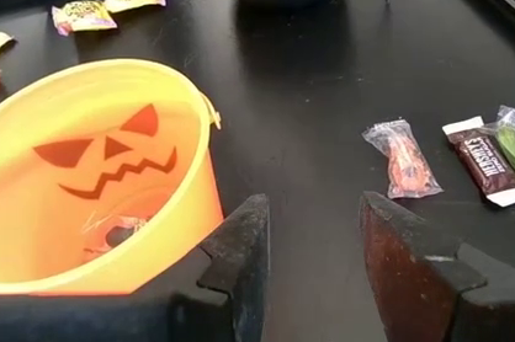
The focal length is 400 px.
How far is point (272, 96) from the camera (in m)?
0.375
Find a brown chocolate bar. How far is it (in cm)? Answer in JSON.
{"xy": [500, 183], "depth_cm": 27.8}
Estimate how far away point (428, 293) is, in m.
0.069
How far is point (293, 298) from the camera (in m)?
0.257
